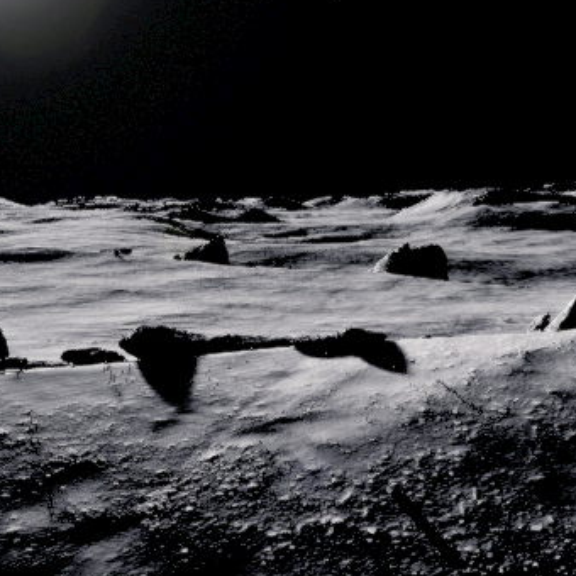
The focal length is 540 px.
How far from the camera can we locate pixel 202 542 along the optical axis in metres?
4.24

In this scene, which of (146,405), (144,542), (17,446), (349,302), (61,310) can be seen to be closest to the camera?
(144,542)

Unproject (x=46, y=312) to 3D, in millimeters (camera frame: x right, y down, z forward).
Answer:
(-28348, 2928, 61118)

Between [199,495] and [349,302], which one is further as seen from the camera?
[349,302]

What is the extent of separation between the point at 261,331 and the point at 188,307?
56.2 feet

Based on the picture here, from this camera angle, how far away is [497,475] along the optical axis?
5001 millimetres

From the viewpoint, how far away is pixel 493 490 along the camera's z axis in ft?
15.7

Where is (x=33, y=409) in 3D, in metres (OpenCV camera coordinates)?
(-3.33, 1.58, 6.66)

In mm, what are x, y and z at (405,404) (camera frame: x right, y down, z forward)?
(1346, 1362, 6335)

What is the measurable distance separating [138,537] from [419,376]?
4228mm

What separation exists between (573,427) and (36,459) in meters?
5.62

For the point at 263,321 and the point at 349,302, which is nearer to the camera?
the point at 263,321

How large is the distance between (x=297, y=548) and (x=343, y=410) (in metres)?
2.38

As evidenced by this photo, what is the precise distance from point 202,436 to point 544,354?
180 inches

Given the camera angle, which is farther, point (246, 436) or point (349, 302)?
point (349, 302)

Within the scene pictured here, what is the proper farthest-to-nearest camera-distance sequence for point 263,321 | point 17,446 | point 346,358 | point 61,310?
1. point 61,310
2. point 263,321
3. point 346,358
4. point 17,446

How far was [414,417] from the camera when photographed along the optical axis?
602cm

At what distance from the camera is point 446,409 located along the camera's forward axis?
617 centimetres

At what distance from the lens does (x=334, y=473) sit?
201 inches

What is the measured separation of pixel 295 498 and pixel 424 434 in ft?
5.49

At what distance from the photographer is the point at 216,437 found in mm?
6130

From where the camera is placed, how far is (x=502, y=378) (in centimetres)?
681

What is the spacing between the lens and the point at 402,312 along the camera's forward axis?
63.3m
